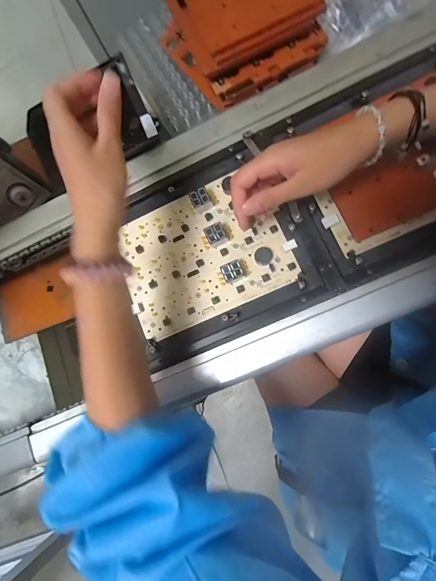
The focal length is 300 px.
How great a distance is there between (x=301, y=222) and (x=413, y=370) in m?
0.353

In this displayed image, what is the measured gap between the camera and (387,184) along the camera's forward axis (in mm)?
358

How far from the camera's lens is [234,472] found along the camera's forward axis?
3.397 feet

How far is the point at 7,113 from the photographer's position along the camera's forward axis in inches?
67.39

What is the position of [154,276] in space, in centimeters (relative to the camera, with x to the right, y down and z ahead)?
(-8.5, -1.8, 40.3)

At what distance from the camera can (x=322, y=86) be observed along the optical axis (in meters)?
0.398

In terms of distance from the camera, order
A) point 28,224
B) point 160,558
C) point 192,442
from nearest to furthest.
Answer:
point 160,558, point 192,442, point 28,224

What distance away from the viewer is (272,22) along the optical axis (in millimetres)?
378

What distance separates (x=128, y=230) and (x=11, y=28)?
183.8 cm

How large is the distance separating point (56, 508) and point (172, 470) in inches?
3.37

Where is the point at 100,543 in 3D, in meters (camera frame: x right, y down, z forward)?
(-0.080, 0.173, 0.206)

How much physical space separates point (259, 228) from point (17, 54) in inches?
77.51

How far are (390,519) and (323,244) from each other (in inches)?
10.52

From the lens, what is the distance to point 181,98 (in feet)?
1.663

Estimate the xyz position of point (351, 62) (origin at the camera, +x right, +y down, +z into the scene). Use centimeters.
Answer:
(17.5, -30.0, 39.5)

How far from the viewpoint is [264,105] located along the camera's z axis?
39.7 centimetres

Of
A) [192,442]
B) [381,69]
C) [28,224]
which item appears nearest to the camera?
[192,442]

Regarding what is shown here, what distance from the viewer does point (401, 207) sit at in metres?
0.359

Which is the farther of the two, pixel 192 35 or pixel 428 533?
pixel 192 35

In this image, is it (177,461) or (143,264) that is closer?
(177,461)

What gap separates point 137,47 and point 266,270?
0.471 metres

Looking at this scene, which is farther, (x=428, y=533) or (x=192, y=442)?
(x=192, y=442)

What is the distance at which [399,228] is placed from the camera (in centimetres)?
35.9
